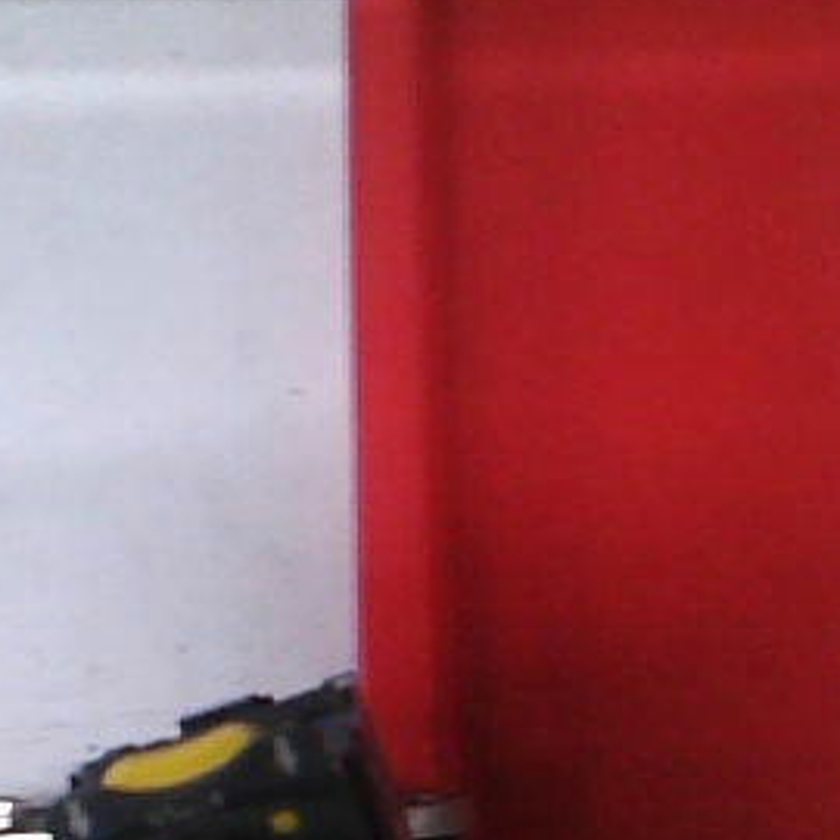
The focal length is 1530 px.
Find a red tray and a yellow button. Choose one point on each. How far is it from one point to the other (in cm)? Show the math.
Red tray: pixel (788, 210), depth: about 31.1 cm
Yellow button: pixel (172, 766), depth: about 12.0 cm
Difference across the image: about 15.0 cm
Depth difference = 31.1 - 12.0 = 19.1 cm
Distance = sqrt(difference across the image^2 + depth difference^2) = sqrt(15.0^2 + 19.1^2) = 24.3 cm
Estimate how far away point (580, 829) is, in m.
0.299
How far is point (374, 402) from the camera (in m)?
0.277
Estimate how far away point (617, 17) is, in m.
0.312
